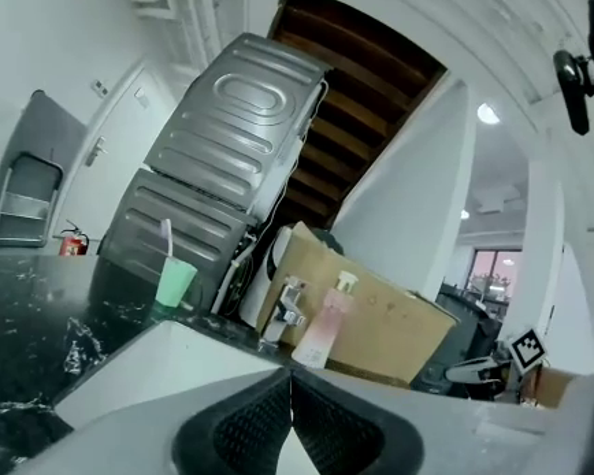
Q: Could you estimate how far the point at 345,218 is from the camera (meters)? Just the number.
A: 2.418
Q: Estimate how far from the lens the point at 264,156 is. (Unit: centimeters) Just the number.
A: 79.0
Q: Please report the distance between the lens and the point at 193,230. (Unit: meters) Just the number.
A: 0.719
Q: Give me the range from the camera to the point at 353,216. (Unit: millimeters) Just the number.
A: 2176
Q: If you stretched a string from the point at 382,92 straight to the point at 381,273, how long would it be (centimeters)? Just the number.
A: 140.2
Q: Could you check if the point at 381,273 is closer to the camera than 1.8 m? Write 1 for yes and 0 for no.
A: 1
